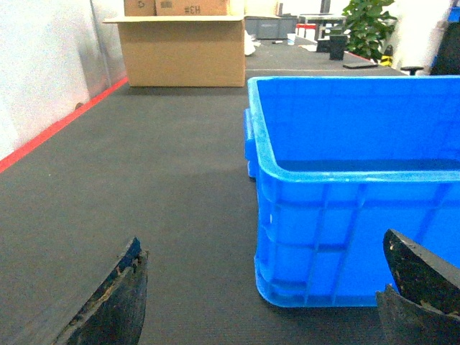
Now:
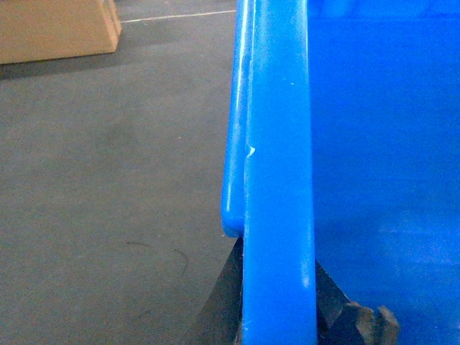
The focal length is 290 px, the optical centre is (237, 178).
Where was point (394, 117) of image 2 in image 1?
out of view
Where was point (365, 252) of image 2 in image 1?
out of view
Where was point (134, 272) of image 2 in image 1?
hidden
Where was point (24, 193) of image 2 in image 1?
[204, 161]
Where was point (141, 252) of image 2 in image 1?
hidden
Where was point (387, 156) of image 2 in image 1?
out of view
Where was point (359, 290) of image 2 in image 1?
out of view
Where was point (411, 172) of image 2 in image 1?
out of view
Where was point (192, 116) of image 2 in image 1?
hidden
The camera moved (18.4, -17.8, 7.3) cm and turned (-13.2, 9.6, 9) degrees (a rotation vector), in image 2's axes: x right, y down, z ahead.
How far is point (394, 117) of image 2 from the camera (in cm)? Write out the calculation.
In image 1: out of view, so can't triangulate
Estimated depth: about 24.1 cm
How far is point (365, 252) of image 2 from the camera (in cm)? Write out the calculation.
In image 1: out of view, so can't triangulate
Estimated depth: about 21.6 cm
